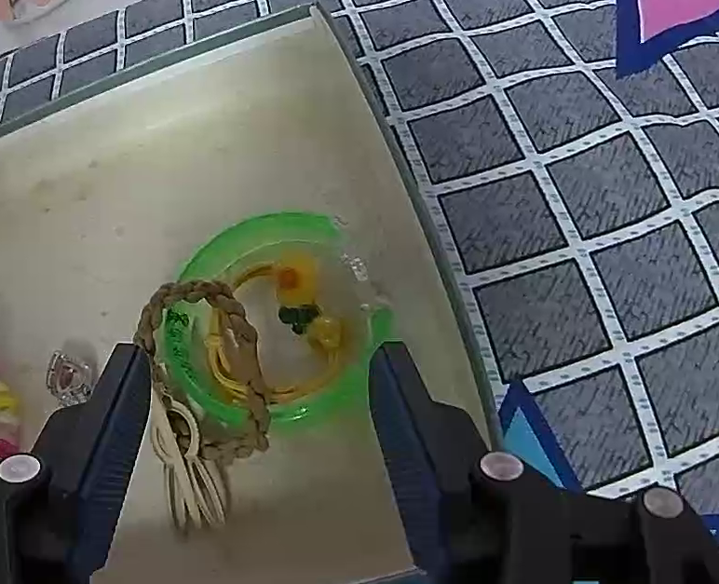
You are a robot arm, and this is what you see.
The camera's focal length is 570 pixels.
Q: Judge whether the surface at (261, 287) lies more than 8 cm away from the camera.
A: yes
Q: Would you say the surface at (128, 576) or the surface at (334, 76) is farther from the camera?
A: the surface at (334, 76)
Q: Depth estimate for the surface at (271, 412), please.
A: approx. 16.2 cm
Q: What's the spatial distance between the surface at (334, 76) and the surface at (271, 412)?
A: approx. 14.6 cm
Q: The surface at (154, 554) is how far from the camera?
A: approx. 15.8 cm
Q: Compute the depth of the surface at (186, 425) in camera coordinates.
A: approx. 16.7 cm
